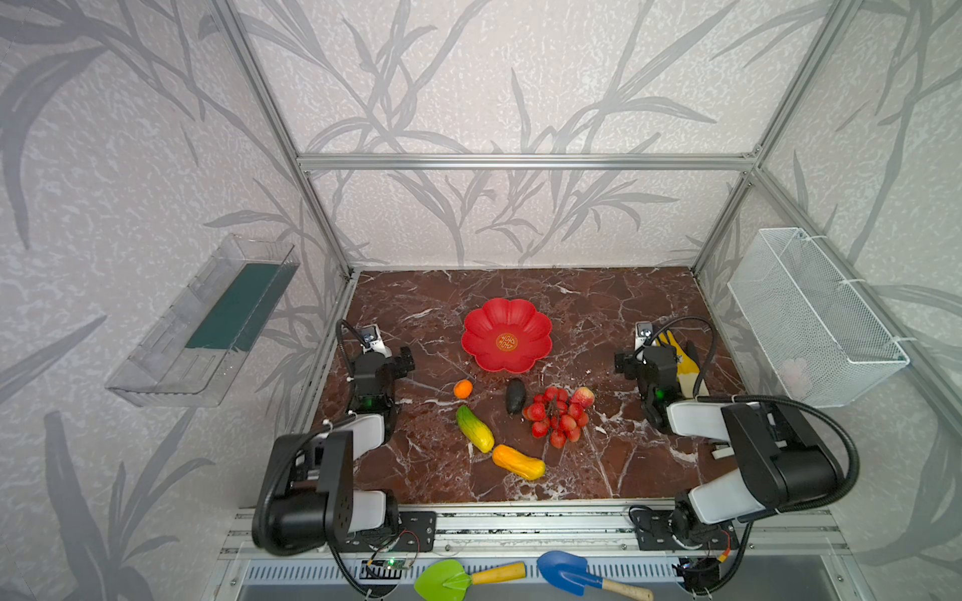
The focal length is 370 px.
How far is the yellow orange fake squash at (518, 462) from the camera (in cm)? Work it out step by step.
True span ~ 12.4 cm
Opposite edges: (492, 452), (545, 473)
Apparent span = sqrt((545 - 492)**2 + (473 - 452)**2) = 57 px
Distance = focal length * true span / apparent span = 370 * 12.4 / 57 = 80.5 cm
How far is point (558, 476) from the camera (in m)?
0.829
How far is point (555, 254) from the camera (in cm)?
124.0
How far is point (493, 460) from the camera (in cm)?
83.1
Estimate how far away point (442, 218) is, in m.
1.124
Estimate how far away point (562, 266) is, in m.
1.273
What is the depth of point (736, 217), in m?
1.082
